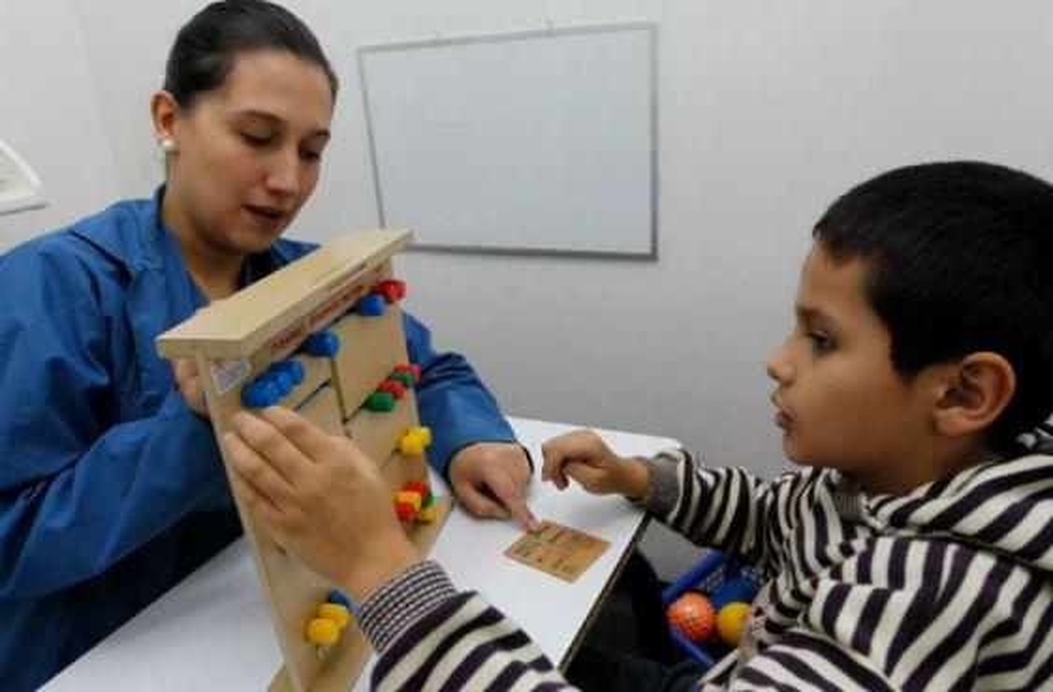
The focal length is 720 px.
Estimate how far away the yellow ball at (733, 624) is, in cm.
130.8
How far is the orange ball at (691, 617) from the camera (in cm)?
133.5
